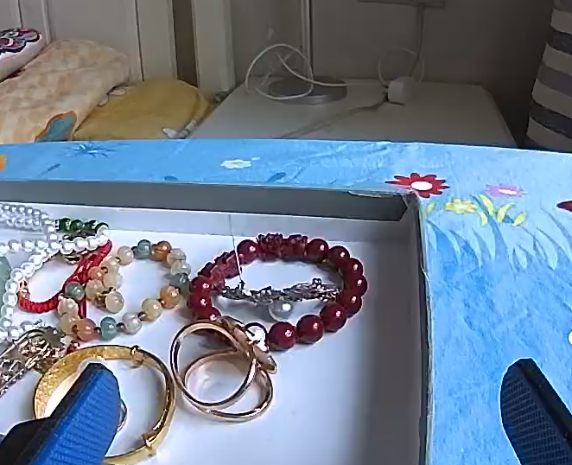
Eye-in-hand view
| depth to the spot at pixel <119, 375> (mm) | 211 |
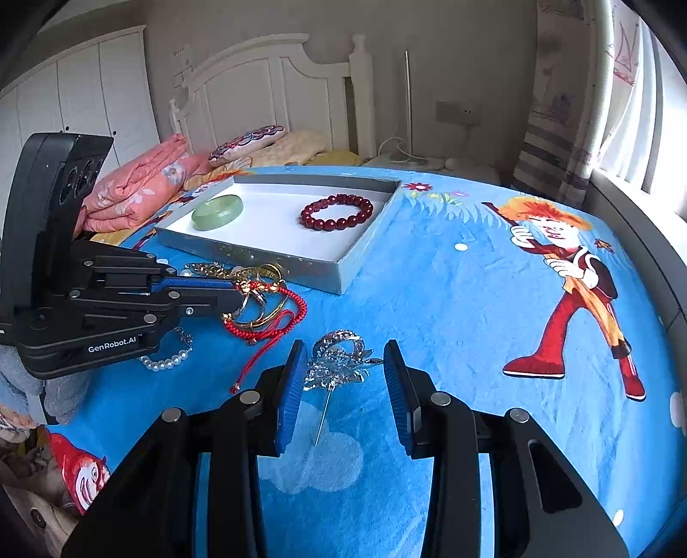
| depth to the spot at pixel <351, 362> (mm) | 152 |
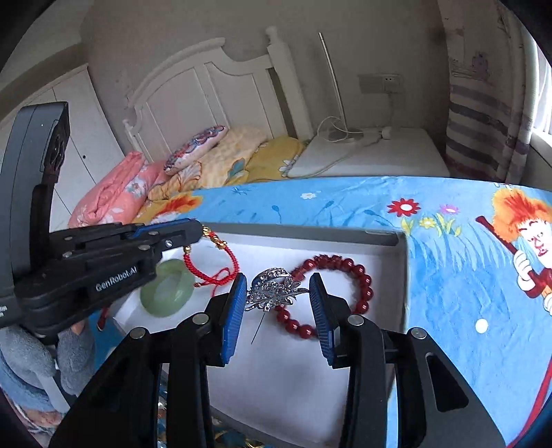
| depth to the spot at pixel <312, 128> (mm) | 932 |
